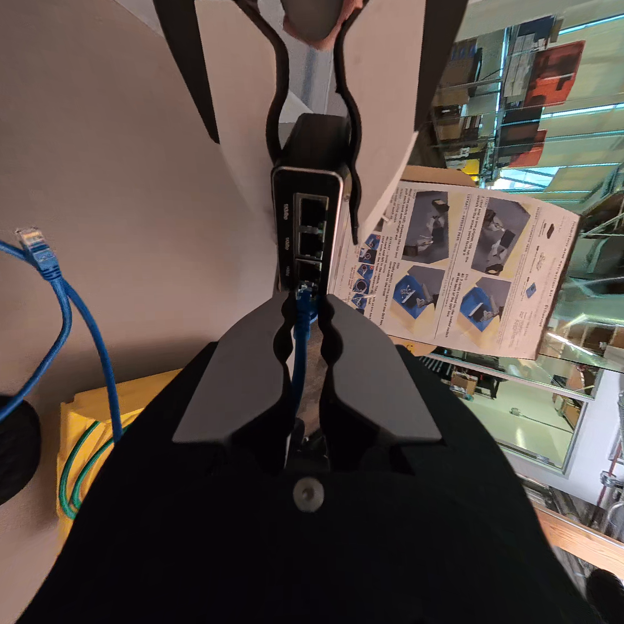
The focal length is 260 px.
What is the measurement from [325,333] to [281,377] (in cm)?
3.1

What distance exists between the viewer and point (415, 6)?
8.1 cm

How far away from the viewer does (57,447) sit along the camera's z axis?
317mm

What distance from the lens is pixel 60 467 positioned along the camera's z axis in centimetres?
28.7

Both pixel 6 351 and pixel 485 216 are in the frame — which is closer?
pixel 6 351

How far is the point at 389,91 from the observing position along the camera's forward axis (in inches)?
3.74

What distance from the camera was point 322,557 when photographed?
43 millimetres

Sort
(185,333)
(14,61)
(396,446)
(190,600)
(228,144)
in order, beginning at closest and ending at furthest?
(190,600), (396,446), (228,144), (14,61), (185,333)

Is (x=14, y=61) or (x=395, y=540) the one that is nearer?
(x=395, y=540)

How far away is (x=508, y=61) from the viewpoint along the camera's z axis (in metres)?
2.483

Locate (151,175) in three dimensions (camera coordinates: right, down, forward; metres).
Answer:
(-0.206, -0.176, 0.336)

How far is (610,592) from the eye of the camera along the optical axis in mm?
1212

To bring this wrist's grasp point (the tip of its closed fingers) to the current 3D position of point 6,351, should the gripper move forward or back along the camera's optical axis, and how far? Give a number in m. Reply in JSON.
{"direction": "forward", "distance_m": 0.120}

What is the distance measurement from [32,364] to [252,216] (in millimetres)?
365

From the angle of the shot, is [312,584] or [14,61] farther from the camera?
[14,61]

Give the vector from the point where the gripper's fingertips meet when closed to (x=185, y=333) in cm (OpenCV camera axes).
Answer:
(-20.5, 4.2, 28.2)

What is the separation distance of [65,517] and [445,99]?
13.830ft

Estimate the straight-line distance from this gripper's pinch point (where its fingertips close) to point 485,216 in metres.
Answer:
0.458

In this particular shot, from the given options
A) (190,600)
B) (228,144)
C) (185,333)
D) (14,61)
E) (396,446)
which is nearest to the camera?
(190,600)

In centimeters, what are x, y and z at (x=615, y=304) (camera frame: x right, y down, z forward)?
(446.9, -10.8, 385.7)

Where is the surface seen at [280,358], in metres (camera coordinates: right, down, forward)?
(-0.012, 0.017, 0.096)

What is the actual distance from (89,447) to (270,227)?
353mm

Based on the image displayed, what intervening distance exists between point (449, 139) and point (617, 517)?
177.96 inches

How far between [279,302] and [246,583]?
9.1 cm

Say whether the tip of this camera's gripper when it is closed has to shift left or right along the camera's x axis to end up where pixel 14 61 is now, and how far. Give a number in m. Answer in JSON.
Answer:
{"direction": "left", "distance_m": 0.259}

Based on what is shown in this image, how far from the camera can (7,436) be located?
26.6 centimetres

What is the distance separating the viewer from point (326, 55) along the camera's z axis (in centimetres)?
55.3
